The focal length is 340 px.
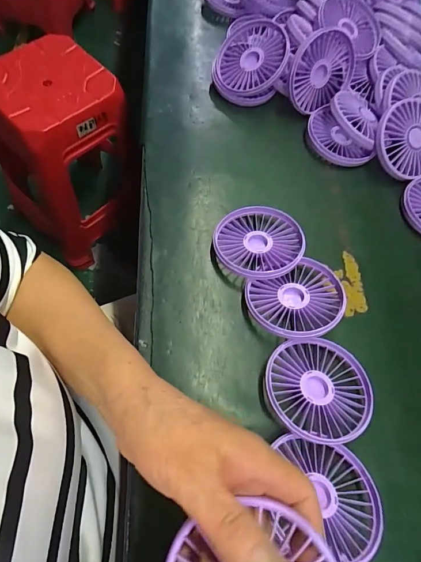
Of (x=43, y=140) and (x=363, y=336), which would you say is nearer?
(x=363, y=336)

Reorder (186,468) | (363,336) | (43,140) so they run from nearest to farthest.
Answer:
1. (186,468)
2. (363,336)
3. (43,140)

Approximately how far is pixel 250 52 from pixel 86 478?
1.677 feet

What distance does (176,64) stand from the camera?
470 mm

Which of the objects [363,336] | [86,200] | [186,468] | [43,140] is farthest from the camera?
[86,200]

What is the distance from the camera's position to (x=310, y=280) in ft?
1.14

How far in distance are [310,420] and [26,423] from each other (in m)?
0.21

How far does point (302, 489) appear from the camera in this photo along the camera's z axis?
0.18m

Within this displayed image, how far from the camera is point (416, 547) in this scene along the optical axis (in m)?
0.27

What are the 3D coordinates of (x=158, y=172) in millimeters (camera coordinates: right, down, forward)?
(-63, -125, 397)

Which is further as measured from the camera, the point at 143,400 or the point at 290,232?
the point at 290,232

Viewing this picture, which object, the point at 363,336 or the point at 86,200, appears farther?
the point at 86,200

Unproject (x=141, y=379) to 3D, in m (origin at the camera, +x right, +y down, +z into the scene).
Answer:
(-0.042, 0.058, 0.195)

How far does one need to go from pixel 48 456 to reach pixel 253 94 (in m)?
0.45

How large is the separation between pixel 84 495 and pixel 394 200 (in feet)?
1.43

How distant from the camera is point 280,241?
359 millimetres

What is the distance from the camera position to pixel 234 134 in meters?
0.44

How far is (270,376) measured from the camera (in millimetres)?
298

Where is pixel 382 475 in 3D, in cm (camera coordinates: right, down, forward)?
(13.8, 15.9, 28.9)

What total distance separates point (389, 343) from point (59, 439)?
0.30 m

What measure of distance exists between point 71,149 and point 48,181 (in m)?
0.17

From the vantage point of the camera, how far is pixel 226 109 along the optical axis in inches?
18.06

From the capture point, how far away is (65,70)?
77.0cm
